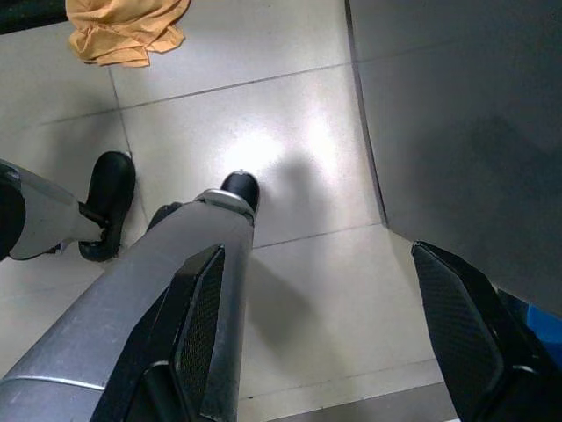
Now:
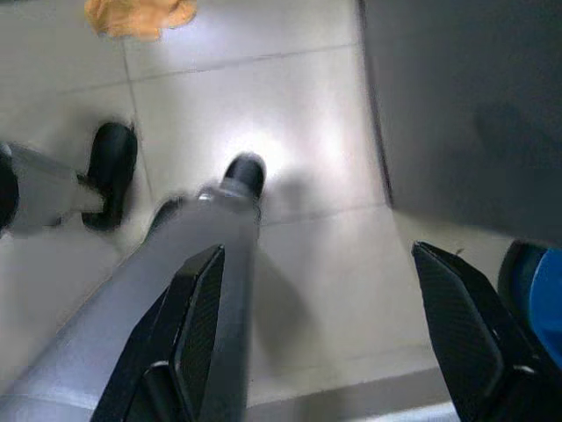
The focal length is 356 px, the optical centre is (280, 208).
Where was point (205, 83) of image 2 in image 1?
[196, 108]
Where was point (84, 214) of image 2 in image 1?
[82, 242]
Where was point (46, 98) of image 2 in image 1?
[39, 128]
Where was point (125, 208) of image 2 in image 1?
[122, 237]
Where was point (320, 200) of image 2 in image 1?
[315, 221]
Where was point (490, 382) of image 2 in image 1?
on the gripper
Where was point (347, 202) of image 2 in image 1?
[342, 221]
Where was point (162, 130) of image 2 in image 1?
[155, 156]
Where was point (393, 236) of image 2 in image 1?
[390, 253]
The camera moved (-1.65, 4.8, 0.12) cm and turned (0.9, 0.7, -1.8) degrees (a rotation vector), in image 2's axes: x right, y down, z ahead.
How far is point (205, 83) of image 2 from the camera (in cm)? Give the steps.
Same point in image 1: (196, 108)
Lens distortion: small
Without the rotation = (196, 108) rotated by (-0.9, -0.7, 1.8) degrees = (195, 111)
Parallax in y = 111 - 83 = 28 px
Pixels from centre = 111 - 208 = -97 px
Depth = (focal length * move down - pixels from centre * move ahead) / parallax = (356 * 4.8 - (-97) * 0.12) / 28 = (1708.8 - (-11.64)) / 28 = 1720.44 / 28 = 61.4 cm
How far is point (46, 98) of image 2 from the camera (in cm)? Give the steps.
Same point in image 1: (39, 128)
Lens distortion: small
Without the rotation = (39, 128) rotated by (-0.9, -0.7, 1.8) degrees = (36, 126)
Parallax in y = 126 - 98 = 28 px
Pixels from centre = 126 - 208 = -82 px
Depth = (focal length * move down - pixels from centre * move ahead) / parallax = (356 * 4.8 - (-82) * 0.12) / 28 = (1708.8 - (-9.84)) / 28 = 1718.64 / 28 = 61.4 cm
